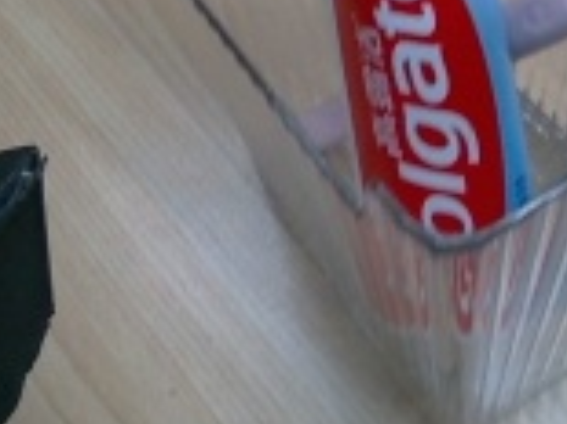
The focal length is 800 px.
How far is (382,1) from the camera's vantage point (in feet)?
0.45

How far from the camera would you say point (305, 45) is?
195 millimetres

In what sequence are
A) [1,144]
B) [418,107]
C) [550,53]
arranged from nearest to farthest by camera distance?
[418,107] → [550,53] → [1,144]

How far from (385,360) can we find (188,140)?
94mm

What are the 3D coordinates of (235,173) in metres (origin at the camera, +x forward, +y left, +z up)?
(0.237, 0.014, 0.012)

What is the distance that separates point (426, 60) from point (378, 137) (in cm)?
1.9

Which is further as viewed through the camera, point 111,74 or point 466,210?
point 111,74

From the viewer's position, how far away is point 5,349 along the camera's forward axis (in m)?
0.08

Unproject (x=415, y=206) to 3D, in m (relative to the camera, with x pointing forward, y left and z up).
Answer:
(0.152, -0.025, 0.001)

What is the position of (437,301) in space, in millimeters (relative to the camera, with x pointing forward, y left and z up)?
(111, -21, -12)

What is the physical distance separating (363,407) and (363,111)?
7.9 cm

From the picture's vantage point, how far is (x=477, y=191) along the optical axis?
149mm

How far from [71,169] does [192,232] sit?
0.05 m

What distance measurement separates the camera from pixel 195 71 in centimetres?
26.1

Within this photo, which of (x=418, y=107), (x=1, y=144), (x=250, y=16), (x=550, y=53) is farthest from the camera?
(x=1, y=144)

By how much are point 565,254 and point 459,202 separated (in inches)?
1.36

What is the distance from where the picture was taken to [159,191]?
0.785 feet

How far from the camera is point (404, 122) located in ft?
0.48

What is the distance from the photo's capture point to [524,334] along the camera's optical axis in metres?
0.14

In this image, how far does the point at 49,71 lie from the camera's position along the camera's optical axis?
274mm

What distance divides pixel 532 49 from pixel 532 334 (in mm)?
57

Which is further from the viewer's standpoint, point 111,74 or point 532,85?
point 111,74

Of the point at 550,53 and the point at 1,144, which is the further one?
the point at 1,144
